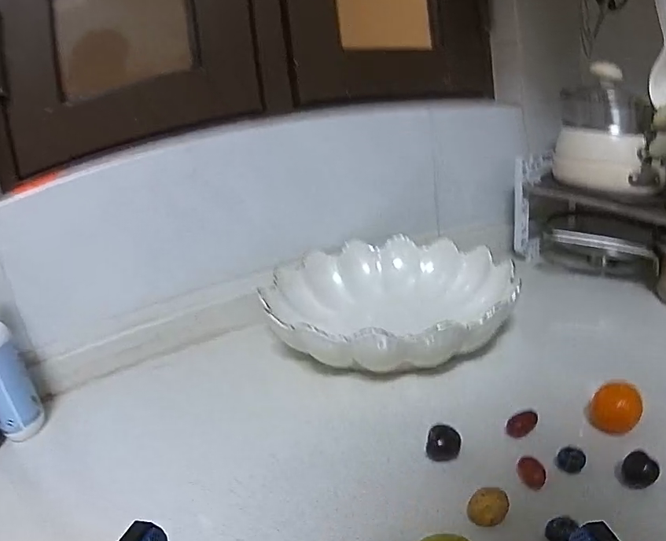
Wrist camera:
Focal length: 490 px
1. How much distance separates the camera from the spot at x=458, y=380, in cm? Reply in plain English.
Looking through the camera, the spot at x=458, y=380 is about 44.5 centimeters away.
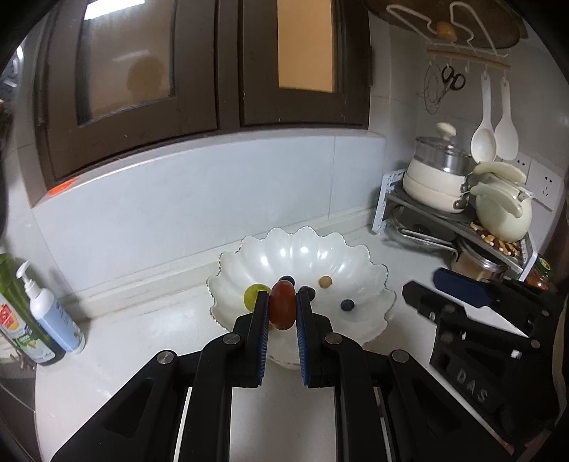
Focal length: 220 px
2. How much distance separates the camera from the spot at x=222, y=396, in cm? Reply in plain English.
Looking through the camera, the spot at x=222, y=396 is about 4.9 centimeters away.
